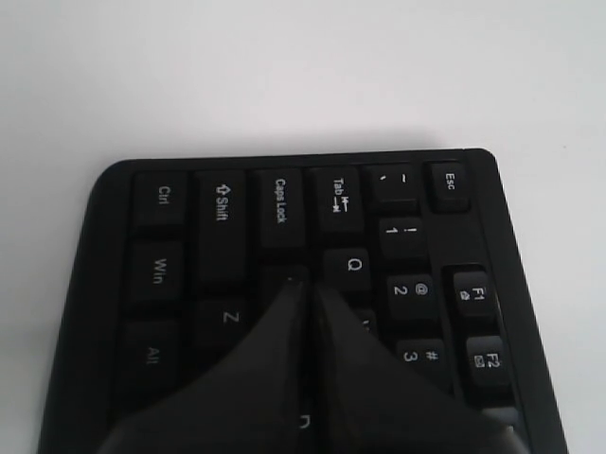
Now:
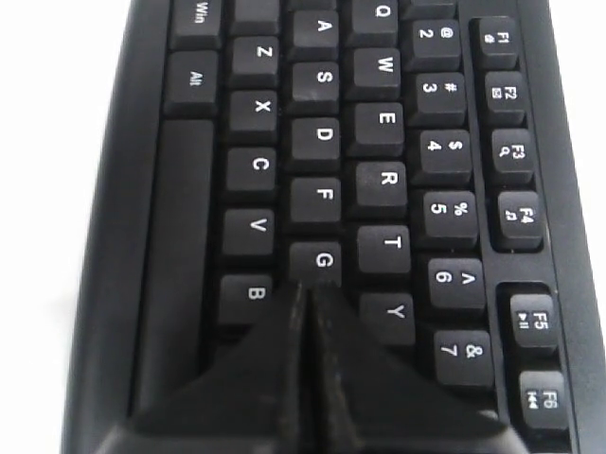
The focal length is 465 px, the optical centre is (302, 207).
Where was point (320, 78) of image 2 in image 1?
hidden
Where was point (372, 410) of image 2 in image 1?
on the gripper
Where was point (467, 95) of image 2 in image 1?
[449, 359]
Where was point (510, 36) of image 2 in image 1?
[485, 291]
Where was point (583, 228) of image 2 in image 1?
out of view
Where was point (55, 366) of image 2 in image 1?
out of view
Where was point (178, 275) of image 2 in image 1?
out of view
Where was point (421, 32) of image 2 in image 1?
[396, 289]
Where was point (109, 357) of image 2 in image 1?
out of view
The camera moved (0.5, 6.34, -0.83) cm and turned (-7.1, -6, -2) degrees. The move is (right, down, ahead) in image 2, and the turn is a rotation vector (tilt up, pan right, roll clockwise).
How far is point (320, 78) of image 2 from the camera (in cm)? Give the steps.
In image 1: hidden, so can't triangulate
Depth by eye ≈ 14.4 cm
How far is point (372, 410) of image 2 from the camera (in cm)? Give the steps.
In image 1: it moves with the camera, so can't triangulate
Depth by eye ≈ 6.0 cm
